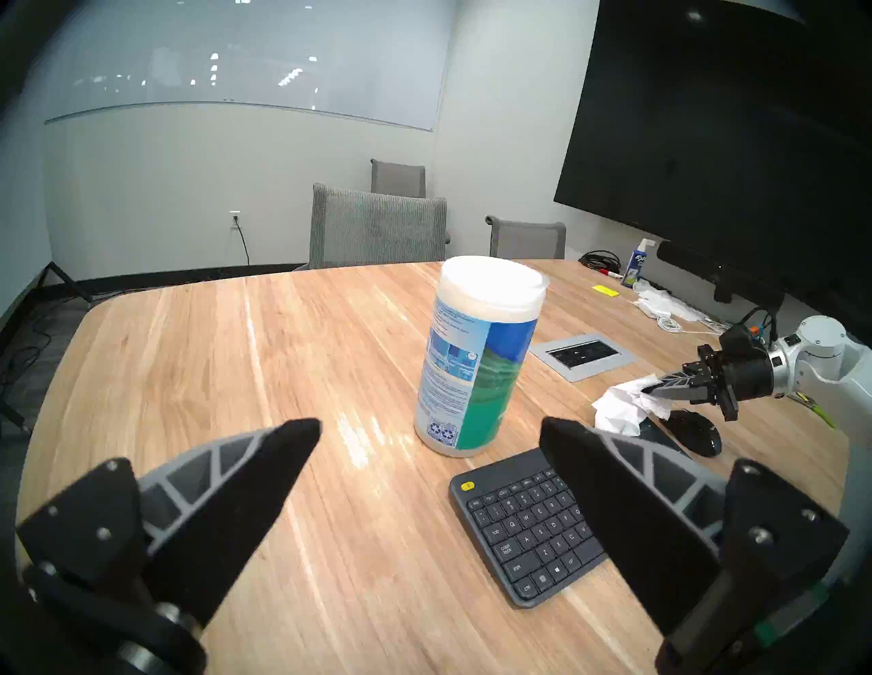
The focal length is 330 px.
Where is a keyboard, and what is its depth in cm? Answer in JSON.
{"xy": [522, 516], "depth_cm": 30.9}
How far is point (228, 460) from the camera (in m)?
0.070
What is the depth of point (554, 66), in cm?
150.5
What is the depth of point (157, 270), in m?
2.021
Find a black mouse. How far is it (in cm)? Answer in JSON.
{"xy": [691, 430], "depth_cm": 45.5}
